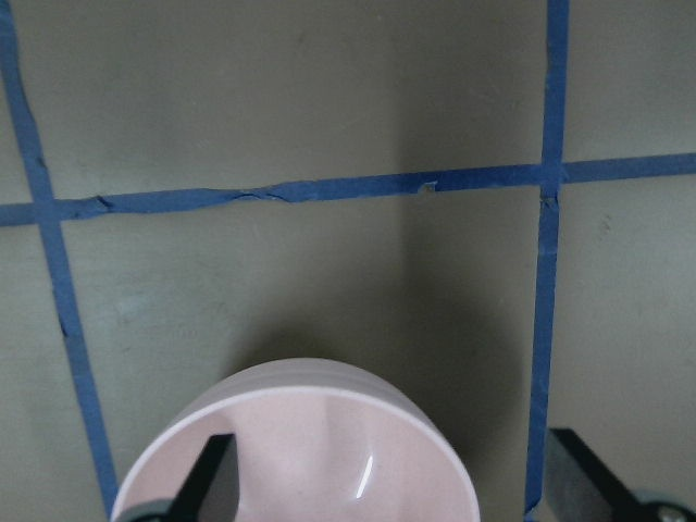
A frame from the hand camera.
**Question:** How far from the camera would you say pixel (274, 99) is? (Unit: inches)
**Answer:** 8.7 inches.

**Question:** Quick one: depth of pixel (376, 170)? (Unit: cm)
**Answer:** 23.3 centimeters.

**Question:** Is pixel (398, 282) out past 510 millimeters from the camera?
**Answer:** Nope.

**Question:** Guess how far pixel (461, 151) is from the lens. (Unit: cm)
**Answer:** 23.3 centimeters.

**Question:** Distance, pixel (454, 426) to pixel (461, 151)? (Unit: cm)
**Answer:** 14.8 centimeters.

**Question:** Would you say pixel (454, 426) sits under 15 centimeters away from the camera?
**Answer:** Nope.

